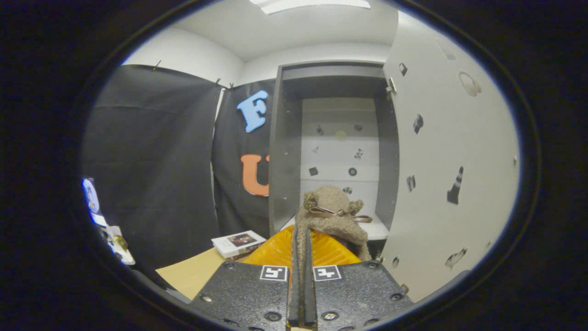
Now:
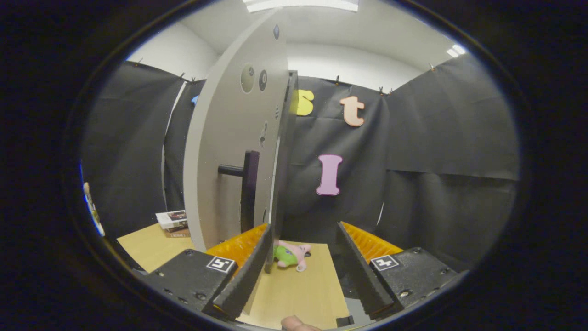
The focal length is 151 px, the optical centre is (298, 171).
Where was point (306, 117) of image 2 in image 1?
hidden
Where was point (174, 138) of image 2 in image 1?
[224, 151]
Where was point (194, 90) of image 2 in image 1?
[236, 97]
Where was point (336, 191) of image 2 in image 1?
hidden
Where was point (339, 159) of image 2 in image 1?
hidden
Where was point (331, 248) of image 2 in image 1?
hidden
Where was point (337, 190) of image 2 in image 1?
hidden
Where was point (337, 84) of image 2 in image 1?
hidden
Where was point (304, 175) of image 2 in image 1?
hidden
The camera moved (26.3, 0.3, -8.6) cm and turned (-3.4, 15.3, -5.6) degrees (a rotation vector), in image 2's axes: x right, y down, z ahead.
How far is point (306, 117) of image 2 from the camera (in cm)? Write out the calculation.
Match in image 1: hidden, so can't triangulate
Estimated depth ≈ 91.0 cm
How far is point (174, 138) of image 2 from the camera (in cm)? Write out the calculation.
Match in image 1: (224, 151)
Lens distortion: too large to triangulate
Estimated depth ≈ 90.0 cm
